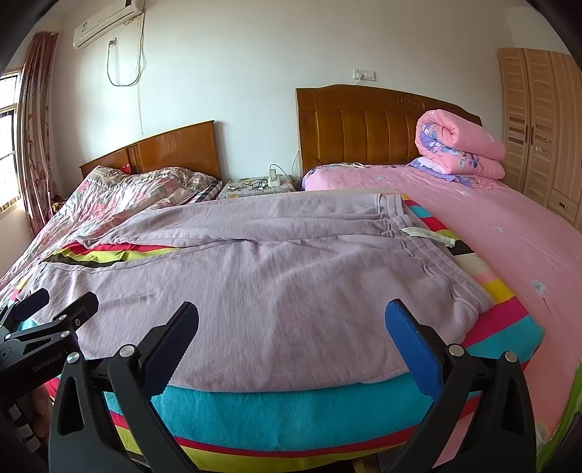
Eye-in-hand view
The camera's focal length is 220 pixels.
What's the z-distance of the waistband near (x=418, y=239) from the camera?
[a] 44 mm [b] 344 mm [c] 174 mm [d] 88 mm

b

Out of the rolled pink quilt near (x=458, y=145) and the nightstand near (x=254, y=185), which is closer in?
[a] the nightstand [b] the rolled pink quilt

b

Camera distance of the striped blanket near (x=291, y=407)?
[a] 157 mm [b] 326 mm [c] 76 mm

a

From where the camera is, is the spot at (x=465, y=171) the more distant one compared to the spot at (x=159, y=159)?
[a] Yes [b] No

b

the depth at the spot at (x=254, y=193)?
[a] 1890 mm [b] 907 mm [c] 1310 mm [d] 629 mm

c

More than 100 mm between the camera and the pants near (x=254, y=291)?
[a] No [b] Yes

b

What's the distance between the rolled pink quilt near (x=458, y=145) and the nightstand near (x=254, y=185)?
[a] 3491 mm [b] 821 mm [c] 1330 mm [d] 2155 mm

c

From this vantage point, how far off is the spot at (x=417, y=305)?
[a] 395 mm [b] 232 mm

b

